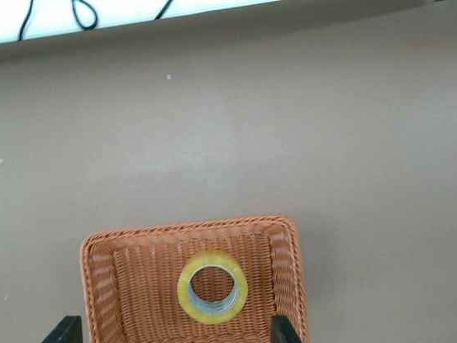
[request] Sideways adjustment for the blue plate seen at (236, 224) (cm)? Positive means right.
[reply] Not in view.
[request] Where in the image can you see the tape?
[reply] (212, 287)
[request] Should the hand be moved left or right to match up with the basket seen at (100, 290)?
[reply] left
